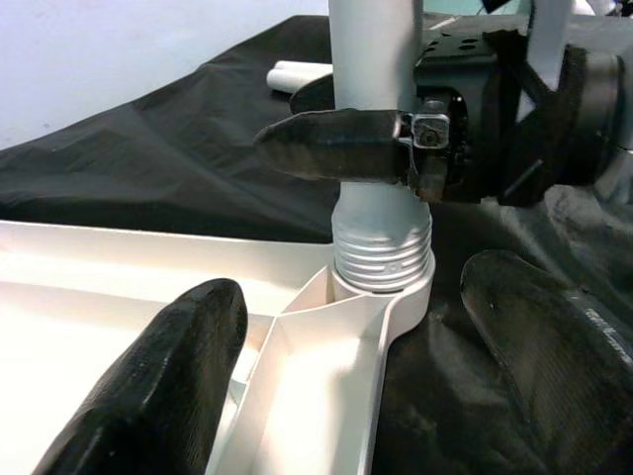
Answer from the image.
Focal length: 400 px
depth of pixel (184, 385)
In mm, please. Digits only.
65
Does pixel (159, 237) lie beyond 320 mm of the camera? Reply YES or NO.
NO
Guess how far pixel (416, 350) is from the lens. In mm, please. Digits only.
208
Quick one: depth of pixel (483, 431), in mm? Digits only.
176
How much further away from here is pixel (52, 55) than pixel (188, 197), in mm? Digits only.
147
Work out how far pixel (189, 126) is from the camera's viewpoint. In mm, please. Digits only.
418
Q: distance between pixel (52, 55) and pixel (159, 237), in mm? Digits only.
369
